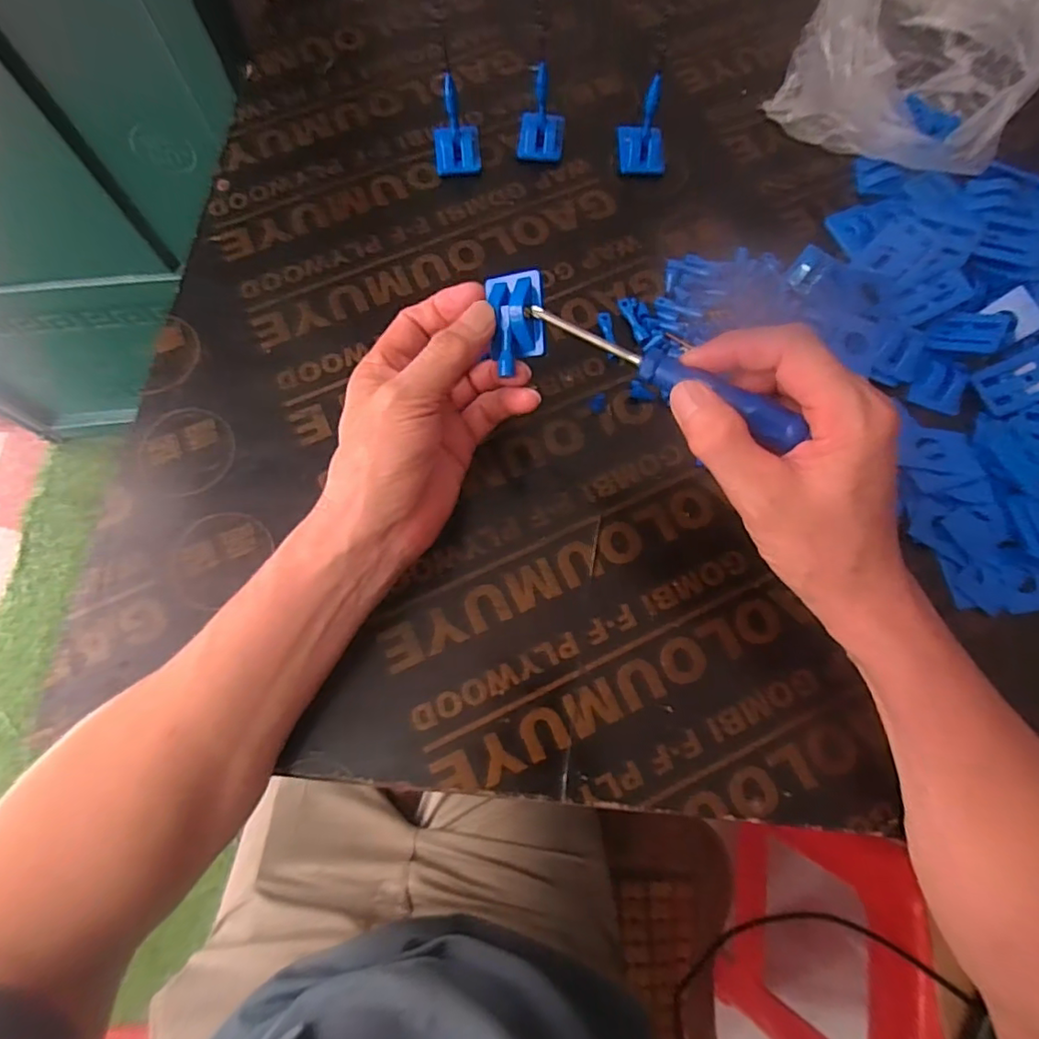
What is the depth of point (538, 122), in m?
0.425
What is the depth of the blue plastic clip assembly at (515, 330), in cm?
31.2
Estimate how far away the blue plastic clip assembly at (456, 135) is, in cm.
43.6
